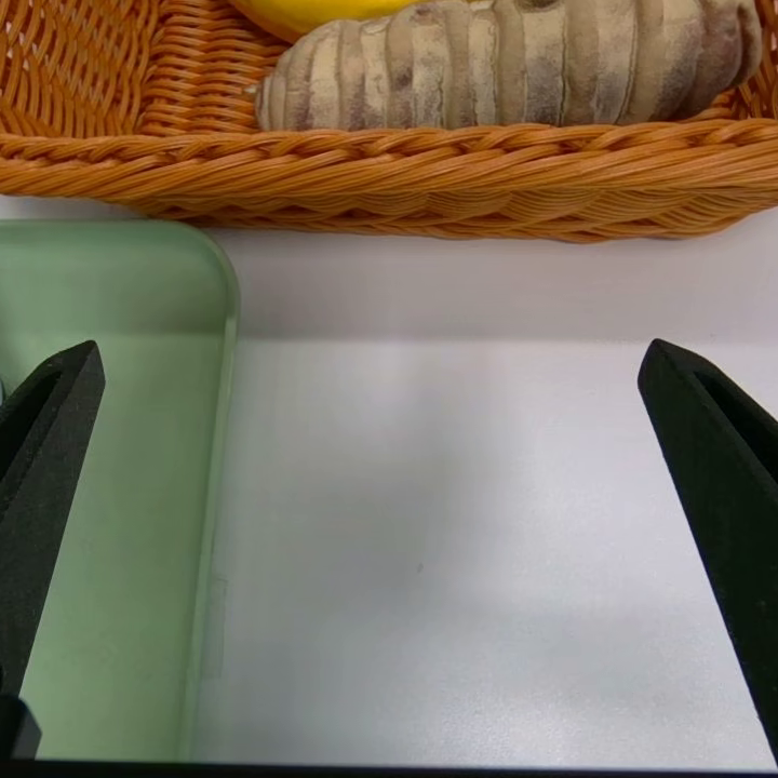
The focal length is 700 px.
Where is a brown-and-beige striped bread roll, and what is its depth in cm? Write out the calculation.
Position in the image: (458, 63)
Edges: (277, 66), (760, 60)
Apparent size = sqrt((760 - 277)**2 + (66 - 60)**2) = 483 px
Real size ~ 14.1 cm
Depth = focal length * real size / apparent size = 700 * 14.1 / 483 = 20.4 cm
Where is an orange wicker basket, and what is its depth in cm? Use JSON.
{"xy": [79, 95], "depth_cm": 25.3}
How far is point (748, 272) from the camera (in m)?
0.25
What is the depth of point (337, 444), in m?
0.25
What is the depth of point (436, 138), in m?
0.17
